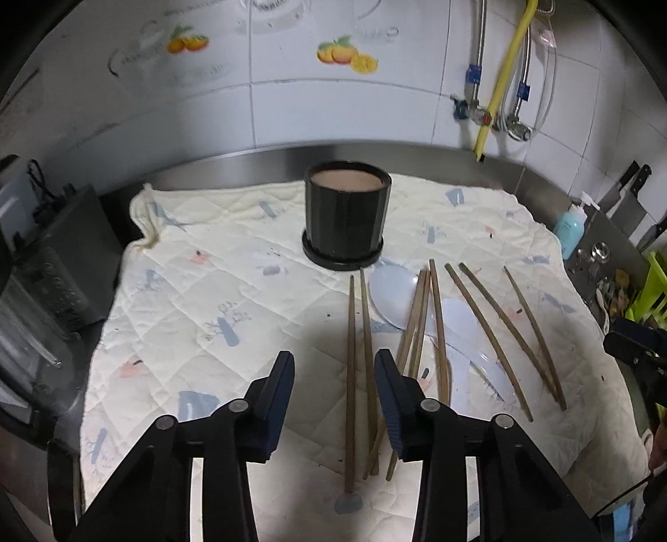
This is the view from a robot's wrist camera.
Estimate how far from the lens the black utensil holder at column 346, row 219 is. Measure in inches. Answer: About 10.9 inches.
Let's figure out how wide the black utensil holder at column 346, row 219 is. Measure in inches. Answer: That'd be about 3.8 inches.
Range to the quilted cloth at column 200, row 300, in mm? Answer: I'd estimate 282 millimetres.
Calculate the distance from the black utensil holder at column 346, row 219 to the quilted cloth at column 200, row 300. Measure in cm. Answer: Roughly 19.8 centimetres in a straight line.
